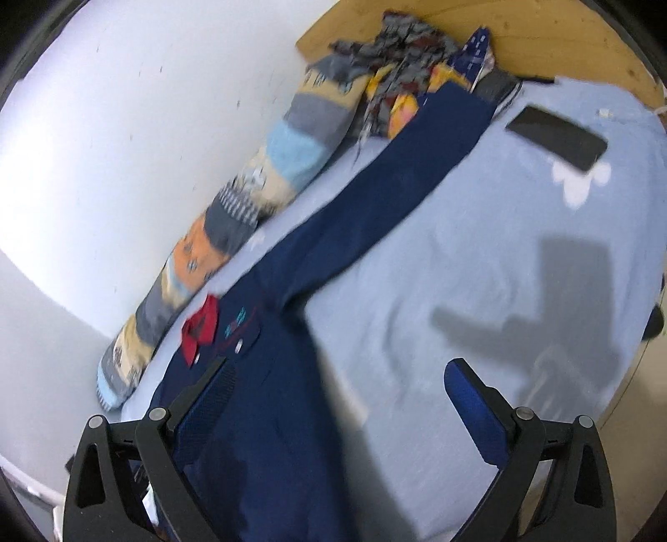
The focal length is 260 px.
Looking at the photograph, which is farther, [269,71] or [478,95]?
[269,71]

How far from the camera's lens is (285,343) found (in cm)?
31.3

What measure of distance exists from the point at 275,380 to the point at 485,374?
9.06 inches

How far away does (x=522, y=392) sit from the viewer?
0.147 m

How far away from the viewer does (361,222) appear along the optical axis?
362mm

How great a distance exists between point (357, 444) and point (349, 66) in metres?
0.673

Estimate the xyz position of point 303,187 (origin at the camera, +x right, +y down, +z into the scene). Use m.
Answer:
(-0.085, -0.246, 0.604)

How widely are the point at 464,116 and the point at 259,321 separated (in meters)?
0.460

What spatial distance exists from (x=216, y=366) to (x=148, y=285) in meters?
1.325

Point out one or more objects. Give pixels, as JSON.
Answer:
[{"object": "dark phone", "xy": [557, 138]}]

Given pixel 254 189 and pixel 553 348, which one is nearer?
pixel 553 348

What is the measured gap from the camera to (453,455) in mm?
154

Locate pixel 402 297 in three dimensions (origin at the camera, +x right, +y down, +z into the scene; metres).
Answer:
(0.067, 0.011, 0.266)

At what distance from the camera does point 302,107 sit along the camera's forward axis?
1.760ft

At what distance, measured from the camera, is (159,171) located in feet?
2.775

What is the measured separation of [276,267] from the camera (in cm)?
44.8

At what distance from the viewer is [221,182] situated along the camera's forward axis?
1013 mm

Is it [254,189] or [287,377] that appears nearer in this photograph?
[287,377]
